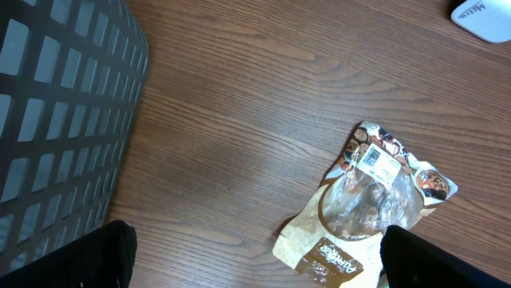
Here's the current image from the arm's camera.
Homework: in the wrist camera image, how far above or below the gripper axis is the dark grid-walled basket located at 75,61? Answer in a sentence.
It's 5 cm up.
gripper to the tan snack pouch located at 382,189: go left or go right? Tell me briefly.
From what I can see, right.
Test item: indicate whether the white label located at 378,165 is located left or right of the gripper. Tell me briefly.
Right!
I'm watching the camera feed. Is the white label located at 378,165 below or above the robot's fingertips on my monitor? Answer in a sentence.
The white label located at 378,165 appears above the robot's fingertips in the frame.
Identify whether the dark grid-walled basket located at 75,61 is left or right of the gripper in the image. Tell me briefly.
The dark grid-walled basket located at 75,61? left.
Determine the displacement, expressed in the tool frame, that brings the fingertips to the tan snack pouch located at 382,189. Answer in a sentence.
Move the gripper 17 cm right, 13 cm down and 21 cm forward.
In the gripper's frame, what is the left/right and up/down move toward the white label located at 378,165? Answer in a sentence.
The in-plane displacement from the gripper axis to the white label located at 378,165 amounts to 16 cm right and 11 cm down.
